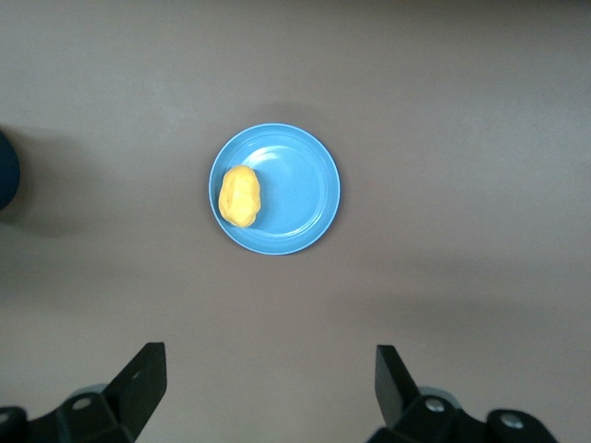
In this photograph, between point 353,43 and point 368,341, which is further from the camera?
point 368,341

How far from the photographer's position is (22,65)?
543 mm

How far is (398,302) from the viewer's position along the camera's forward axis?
1.903 feet

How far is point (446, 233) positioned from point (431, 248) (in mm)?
32

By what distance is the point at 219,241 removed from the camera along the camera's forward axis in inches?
22.62

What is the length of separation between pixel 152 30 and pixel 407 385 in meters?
0.592

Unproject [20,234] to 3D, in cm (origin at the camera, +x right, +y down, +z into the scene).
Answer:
(-45.7, 2.0, 58.4)

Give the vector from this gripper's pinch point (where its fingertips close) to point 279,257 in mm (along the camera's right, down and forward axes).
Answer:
(-19, -3, 411)

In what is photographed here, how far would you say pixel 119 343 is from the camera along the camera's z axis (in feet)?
1.991

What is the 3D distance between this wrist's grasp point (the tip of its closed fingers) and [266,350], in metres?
0.465

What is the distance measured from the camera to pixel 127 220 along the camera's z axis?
57.4 centimetres

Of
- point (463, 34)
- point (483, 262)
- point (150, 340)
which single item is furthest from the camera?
point (150, 340)

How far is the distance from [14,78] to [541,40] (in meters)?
0.793

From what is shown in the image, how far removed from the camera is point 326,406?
2.009ft

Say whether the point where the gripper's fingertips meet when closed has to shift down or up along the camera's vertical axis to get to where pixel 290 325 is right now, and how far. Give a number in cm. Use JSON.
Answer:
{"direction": "down", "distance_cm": 11.0}

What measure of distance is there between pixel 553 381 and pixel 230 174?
627 mm

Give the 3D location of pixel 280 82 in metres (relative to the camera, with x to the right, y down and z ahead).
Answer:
(-0.026, -0.211, 0.535)

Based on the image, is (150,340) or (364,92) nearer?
(364,92)

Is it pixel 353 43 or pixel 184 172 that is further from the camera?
pixel 184 172

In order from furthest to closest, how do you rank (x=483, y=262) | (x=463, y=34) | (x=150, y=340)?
(x=150, y=340), (x=483, y=262), (x=463, y=34)

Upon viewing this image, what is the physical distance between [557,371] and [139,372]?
701 millimetres

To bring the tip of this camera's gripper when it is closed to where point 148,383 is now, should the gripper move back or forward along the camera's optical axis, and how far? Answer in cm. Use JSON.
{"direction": "back", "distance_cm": 3.2}

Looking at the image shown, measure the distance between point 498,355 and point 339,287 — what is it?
290 mm

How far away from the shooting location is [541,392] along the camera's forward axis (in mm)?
596

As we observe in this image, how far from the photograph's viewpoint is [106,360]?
61.3 cm

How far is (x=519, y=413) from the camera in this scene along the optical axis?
3.90 inches

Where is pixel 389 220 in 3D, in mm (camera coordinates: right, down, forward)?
(143, -4, 561)
